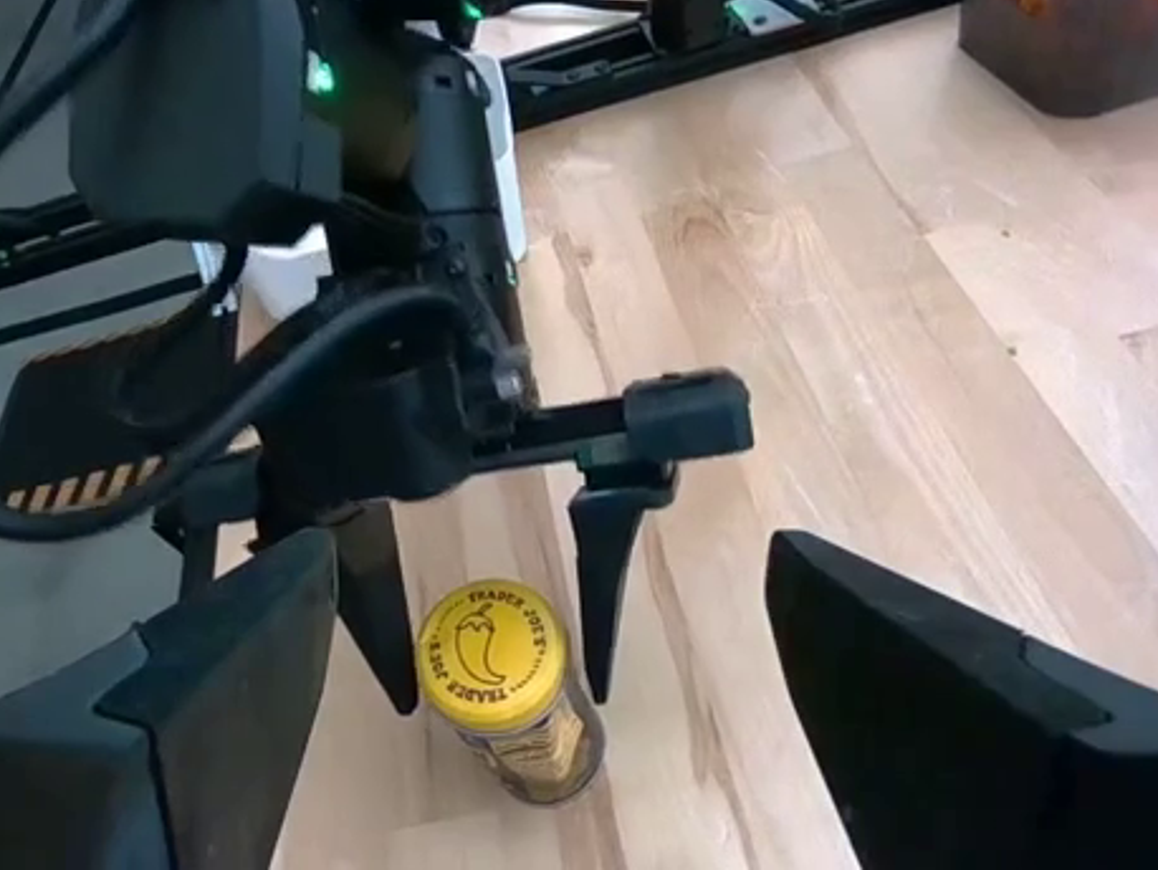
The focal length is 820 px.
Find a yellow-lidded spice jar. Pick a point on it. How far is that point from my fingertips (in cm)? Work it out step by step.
Where the fingertips would meet: pixel (551, 557), depth ≈ 10.9 cm
Yellow-lidded spice jar: pixel (501, 684), depth ≈ 25.0 cm
Ahead = object depth - fingertip depth = 25.0 - 10.9 = 14.1 cm
Right of the fingertips ≈ -0.1 cm
Down from the fingertips ≈ 6.3 cm
Total distance = √(ahead² + right² + down²) = √(14.1² + (-0.1)² + 6.3²) = 15.4 cm
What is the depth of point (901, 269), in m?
0.445
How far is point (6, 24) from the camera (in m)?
3.409
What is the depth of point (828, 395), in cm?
40.9
